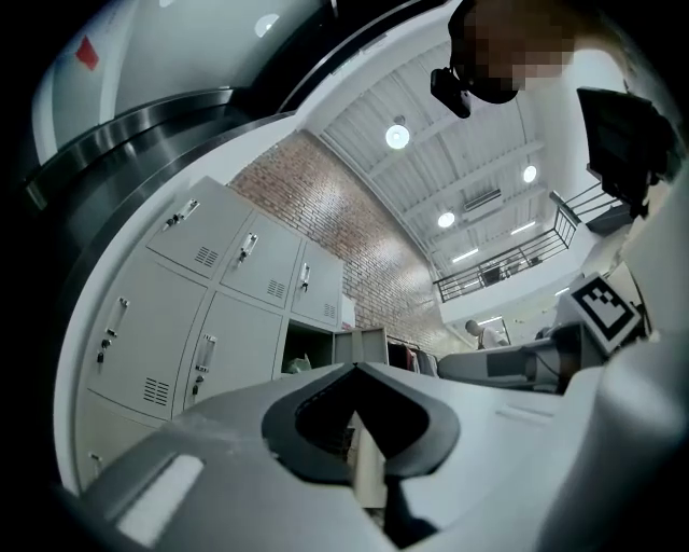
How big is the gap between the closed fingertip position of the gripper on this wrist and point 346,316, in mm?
1350

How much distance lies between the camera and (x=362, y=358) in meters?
0.64

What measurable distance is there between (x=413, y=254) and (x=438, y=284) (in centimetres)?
118.5

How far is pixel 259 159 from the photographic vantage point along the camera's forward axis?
4.599 feet

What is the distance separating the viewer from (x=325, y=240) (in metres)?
1.66

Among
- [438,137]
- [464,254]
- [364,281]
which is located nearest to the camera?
[364,281]

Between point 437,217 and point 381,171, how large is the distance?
2.18m

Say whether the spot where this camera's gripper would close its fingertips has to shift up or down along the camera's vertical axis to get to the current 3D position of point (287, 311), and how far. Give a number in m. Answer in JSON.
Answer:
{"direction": "down", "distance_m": 0.078}

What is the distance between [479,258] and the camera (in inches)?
188.00

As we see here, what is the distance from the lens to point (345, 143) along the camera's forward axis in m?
3.07

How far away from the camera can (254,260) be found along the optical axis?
60.0 centimetres

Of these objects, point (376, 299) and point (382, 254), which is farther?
point (382, 254)

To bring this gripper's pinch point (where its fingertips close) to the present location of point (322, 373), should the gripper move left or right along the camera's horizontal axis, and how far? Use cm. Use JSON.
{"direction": "left", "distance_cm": 2.3}

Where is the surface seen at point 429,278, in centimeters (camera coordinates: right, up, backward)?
(228.9, -0.4, -426.2)

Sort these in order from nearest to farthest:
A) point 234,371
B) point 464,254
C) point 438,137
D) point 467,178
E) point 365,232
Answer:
point 234,371, point 365,232, point 438,137, point 467,178, point 464,254

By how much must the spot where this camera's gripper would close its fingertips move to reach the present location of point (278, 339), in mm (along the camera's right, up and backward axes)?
(-262, -170, -444)

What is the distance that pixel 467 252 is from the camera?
4.98 metres

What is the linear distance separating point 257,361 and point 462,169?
5.29m

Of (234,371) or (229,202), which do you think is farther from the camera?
(229,202)

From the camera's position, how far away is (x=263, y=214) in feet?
2.33

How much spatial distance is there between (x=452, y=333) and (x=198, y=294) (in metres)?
5.44

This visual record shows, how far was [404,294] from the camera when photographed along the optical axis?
2.58 meters

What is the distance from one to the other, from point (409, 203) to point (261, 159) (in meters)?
3.86

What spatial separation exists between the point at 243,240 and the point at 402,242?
3.60 metres

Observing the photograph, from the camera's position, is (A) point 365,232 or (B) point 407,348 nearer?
(B) point 407,348

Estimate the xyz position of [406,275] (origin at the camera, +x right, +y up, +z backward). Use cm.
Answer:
(113.1, 5.9, -299.3)

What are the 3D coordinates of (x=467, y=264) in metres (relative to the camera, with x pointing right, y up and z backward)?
(4.306, 0.497, -5.022)
